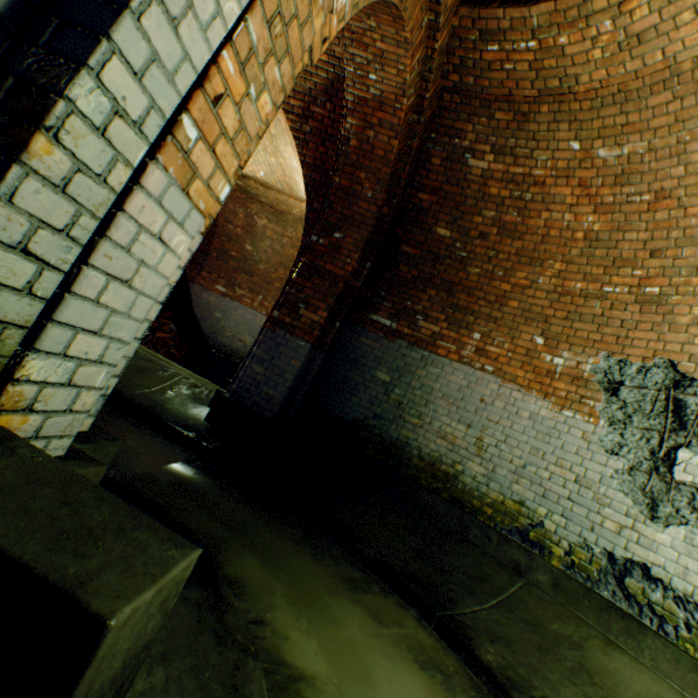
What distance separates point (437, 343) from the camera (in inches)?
207

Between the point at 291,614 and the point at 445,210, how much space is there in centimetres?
480

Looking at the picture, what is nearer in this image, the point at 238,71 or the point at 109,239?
the point at 109,239

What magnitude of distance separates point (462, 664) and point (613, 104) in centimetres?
484

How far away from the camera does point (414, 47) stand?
3248 millimetres

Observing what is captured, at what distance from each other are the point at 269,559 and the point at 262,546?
0.49ft

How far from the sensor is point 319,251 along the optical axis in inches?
199

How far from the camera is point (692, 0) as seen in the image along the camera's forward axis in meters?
2.57

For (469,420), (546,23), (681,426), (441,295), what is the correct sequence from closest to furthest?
(546,23)
(681,426)
(469,420)
(441,295)

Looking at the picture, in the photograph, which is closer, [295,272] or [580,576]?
[580,576]

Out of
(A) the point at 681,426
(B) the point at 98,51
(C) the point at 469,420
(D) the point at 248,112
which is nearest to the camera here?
(B) the point at 98,51

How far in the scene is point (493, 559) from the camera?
3.94 metres

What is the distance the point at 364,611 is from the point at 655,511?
9.05 ft

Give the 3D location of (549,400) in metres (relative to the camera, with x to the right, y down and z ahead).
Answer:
(2.34, 0.60, 4.43)

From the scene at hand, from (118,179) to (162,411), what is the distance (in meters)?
3.81

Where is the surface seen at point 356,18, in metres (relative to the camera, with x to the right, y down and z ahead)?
(0.06, -2.78, 3.06)

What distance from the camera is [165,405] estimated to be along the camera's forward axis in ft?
15.0

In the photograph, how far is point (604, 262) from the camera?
14.0 feet

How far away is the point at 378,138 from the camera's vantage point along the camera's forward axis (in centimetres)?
429

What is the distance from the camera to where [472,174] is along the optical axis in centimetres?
473

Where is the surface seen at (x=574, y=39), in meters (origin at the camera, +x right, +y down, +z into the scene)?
(1.89, -2.59, 3.09)

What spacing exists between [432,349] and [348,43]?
142 inches

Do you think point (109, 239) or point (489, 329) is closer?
point (109, 239)
